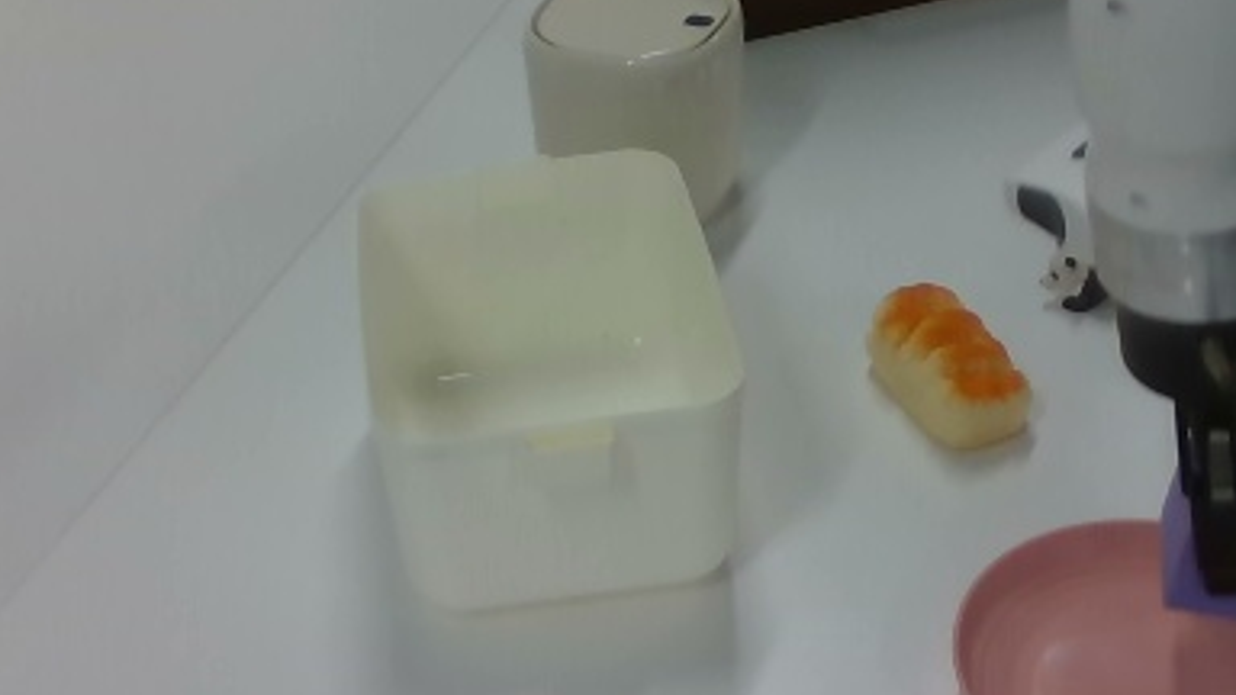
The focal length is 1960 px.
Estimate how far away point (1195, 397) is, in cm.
81.2
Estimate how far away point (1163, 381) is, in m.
0.815
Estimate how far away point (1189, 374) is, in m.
0.805
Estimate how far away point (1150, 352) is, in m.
0.810
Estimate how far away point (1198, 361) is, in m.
0.799
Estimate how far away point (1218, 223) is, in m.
0.743
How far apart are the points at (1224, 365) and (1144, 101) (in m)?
0.141
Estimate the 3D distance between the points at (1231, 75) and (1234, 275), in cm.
9.4
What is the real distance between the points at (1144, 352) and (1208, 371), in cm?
2.7
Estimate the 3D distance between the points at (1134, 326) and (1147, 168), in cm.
9.4
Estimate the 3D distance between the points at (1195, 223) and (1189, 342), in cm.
7.0
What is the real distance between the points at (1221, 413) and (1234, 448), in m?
0.018
